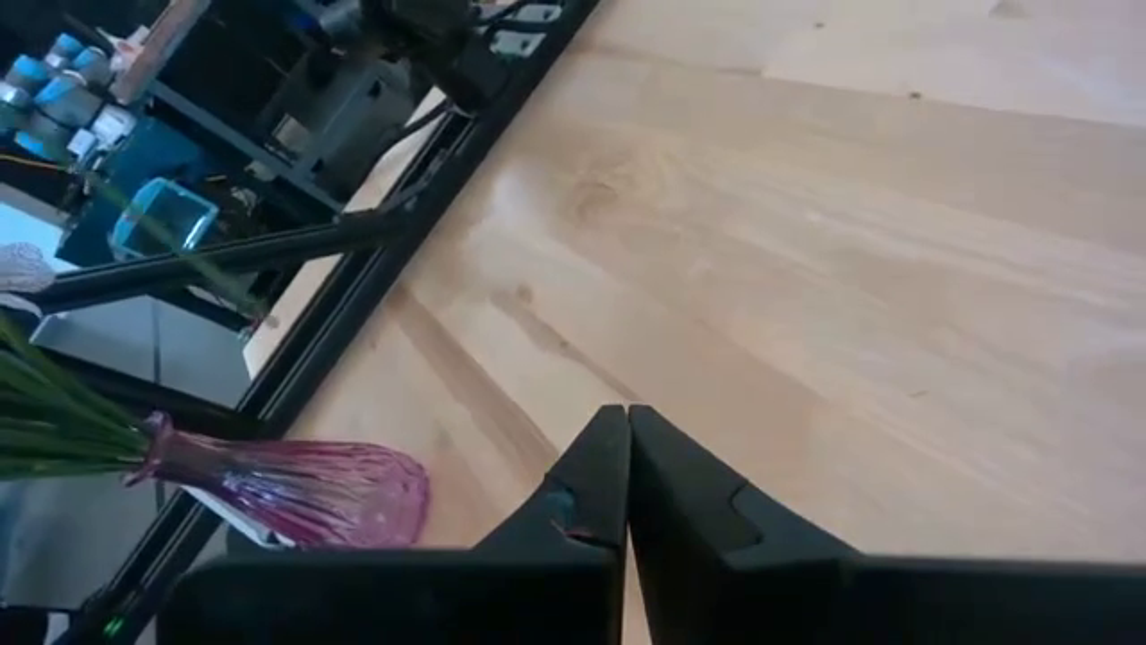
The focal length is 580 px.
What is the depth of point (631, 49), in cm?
41.9
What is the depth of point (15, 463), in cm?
21.0
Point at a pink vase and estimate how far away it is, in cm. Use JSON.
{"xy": [335, 493], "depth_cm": 31.4}
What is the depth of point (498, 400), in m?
0.345
